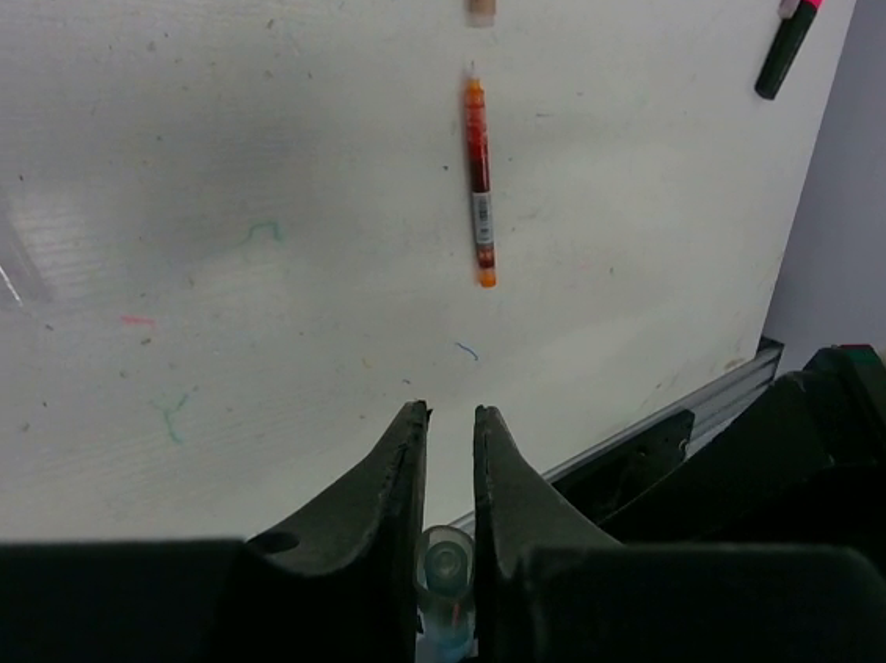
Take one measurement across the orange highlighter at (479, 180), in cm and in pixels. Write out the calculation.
Physical size ≈ 11.9 cm
Endpoints: (472, 68), (487, 287)
Size in pixels = sqrt((487 - 472)^2 + (287 - 68)^2) = 220 px
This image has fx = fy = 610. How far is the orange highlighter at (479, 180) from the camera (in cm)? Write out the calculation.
Depth = focal length * physical size / size in pixels = 610 * 11.9 / 220 = 33.0 cm
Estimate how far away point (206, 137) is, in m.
0.232
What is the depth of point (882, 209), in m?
0.620
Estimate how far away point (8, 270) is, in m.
0.205
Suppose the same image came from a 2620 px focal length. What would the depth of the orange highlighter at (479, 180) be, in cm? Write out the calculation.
Depth = focal length * physical size / size in pixels = 2620 * 11.9 / 220 = 141.7 cm
